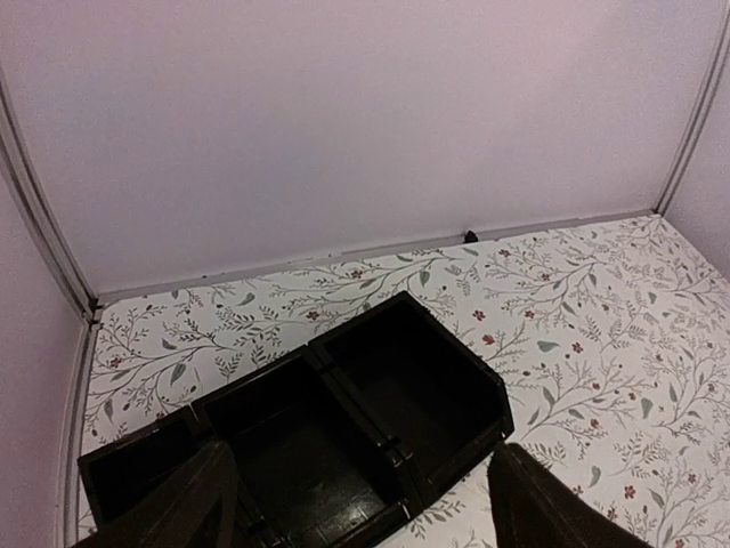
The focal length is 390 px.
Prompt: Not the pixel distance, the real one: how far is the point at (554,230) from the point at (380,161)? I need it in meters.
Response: 0.357

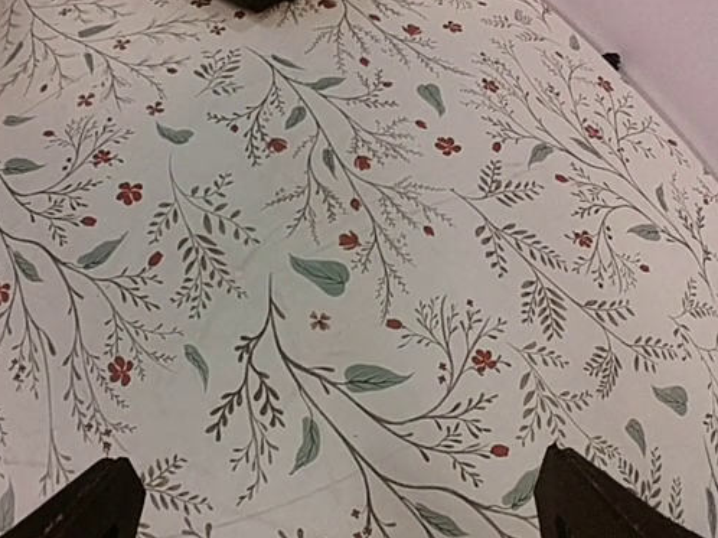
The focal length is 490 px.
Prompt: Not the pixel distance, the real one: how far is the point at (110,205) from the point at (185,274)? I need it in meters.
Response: 0.066

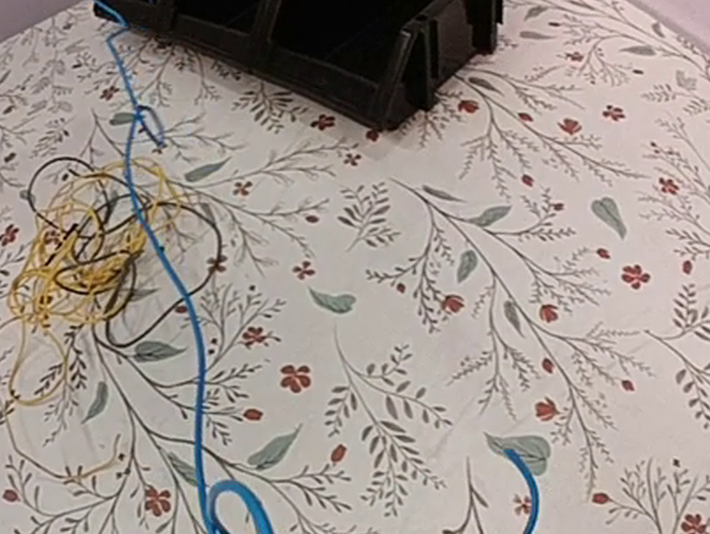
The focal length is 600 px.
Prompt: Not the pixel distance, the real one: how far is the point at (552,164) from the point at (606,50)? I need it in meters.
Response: 0.153

